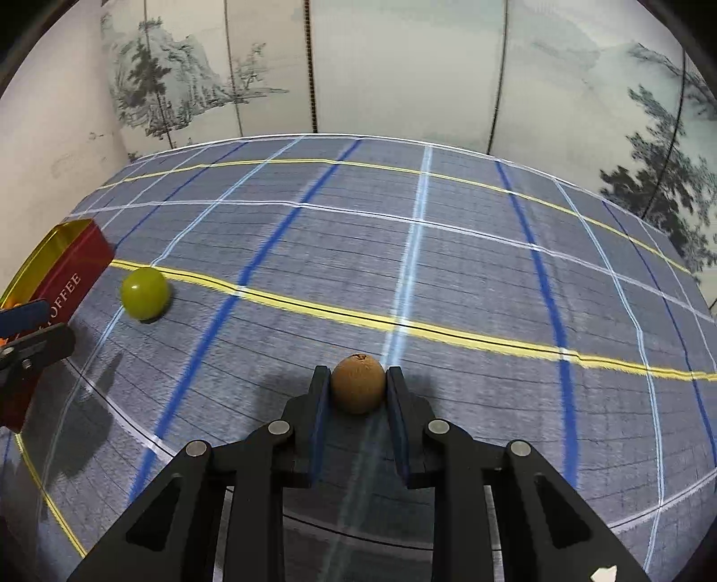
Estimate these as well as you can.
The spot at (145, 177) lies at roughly 36.6 cm from the camera.
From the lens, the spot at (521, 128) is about 49.8 cm away.
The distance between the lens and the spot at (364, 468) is 10.3 cm.
